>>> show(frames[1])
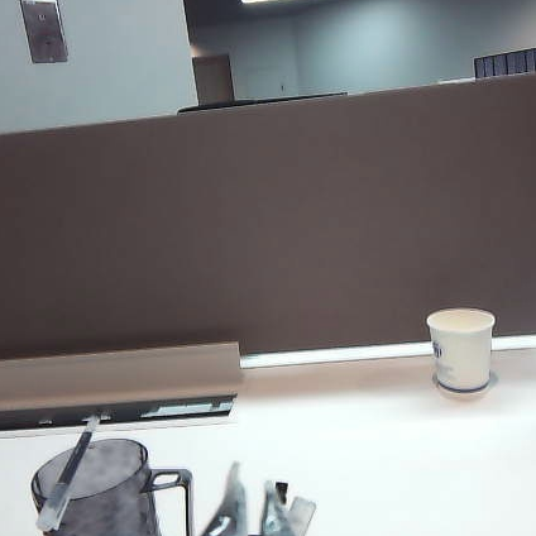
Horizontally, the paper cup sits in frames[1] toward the right.
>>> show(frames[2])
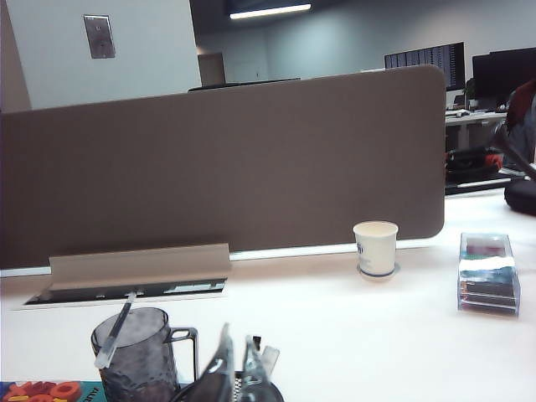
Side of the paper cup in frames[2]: right.
